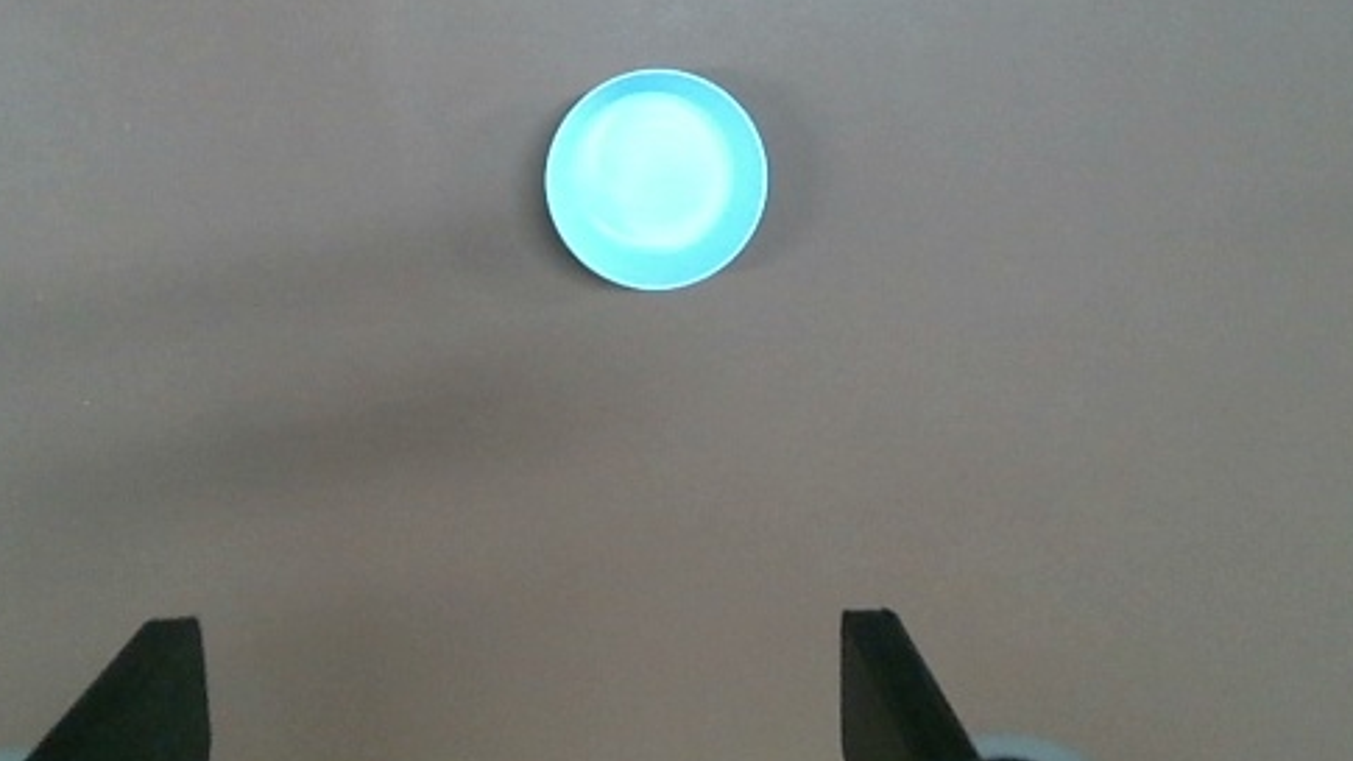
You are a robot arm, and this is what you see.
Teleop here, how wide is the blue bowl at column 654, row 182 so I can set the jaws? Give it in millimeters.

125 millimeters

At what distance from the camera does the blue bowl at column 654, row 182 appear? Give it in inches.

24.8 inches

